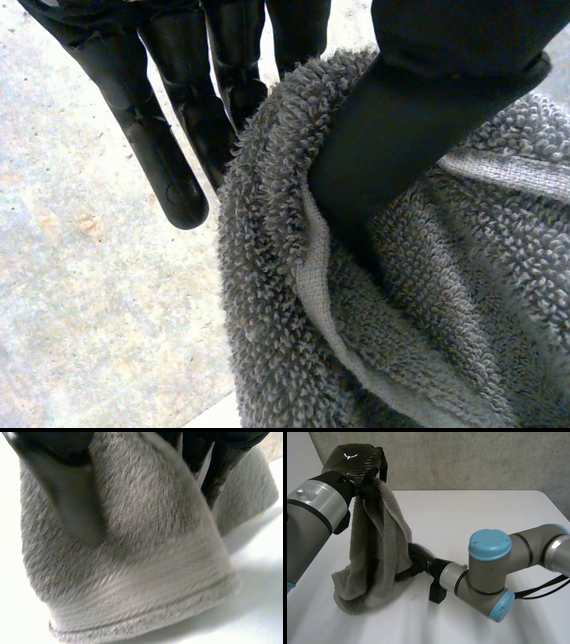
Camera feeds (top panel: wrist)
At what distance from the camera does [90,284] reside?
60.5cm

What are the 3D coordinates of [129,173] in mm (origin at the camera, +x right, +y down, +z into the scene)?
(-284, -79, 633)

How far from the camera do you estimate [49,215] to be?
0.589 metres

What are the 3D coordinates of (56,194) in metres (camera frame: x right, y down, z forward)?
(-0.392, -0.038, 0.593)

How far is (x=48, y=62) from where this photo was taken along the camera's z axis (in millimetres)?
594

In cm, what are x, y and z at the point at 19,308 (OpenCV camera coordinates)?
(-43.9, 15.1, 57.0)

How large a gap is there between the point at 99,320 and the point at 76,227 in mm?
168

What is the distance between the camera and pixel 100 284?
610mm

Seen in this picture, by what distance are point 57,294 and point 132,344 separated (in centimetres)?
15.3

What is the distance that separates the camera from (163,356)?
2.100 ft

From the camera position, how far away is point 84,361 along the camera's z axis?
598 mm

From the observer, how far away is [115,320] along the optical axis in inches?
24.28

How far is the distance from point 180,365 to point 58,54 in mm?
592

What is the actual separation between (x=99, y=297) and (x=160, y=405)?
0.226 m

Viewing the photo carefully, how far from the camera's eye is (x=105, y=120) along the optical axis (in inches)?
24.47

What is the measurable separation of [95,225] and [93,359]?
23.1 centimetres

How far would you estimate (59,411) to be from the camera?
1.912 feet

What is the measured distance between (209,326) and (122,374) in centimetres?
16.9
